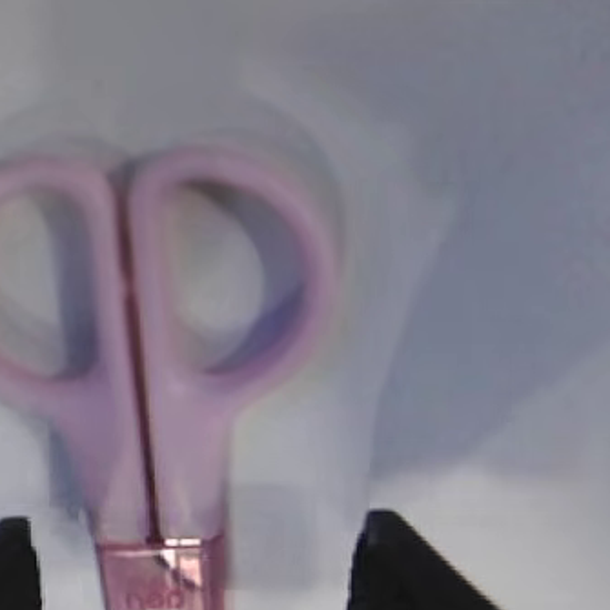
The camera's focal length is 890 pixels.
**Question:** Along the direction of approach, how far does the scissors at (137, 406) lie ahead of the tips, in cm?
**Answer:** The scissors at (137, 406) is 0.8 cm ahead.

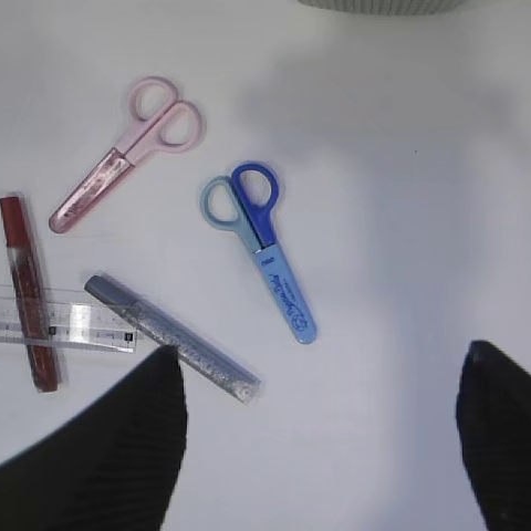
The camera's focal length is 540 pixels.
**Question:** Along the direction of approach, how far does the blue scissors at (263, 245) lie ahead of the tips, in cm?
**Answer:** The blue scissors at (263, 245) is 22.1 cm ahead.

